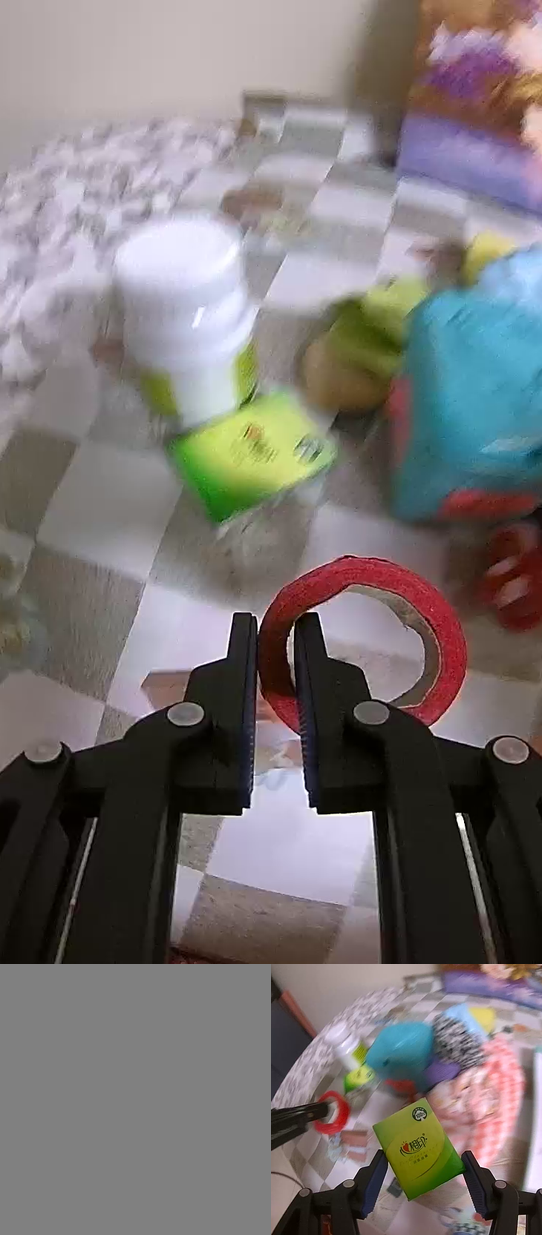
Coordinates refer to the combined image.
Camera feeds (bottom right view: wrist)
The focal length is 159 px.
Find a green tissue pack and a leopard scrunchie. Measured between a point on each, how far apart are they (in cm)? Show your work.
Green tissue pack: pixel (418, 1151), depth ~ 10.3 cm
Leopard scrunchie: pixel (456, 1042), depth ~ 14.5 cm
Gap across the image ~ 10.1 cm
Depth gap = 14.5 - 10.3 = 4.2 cm
Distance = sqrt(gap across the image**2 + depth gap**2) = sqrt(10.1**2 + 4.2**2) = 10.9 cm
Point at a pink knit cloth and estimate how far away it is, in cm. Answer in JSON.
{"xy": [482, 1086], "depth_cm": 18.3}
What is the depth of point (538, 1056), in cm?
20.0
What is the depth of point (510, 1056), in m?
0.209
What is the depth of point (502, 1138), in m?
0.164
